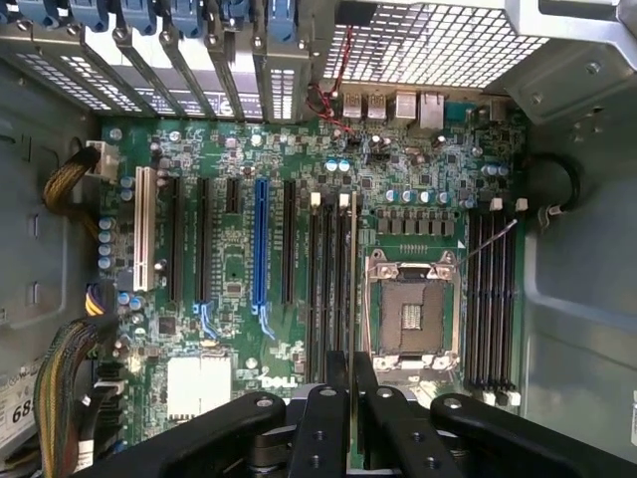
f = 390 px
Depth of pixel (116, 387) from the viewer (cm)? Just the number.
27.3
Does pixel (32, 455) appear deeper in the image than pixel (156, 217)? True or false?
False
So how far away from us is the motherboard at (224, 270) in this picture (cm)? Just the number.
28.8
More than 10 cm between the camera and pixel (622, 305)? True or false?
True
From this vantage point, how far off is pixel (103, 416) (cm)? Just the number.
27.0
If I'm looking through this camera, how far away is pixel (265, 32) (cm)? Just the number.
17.6
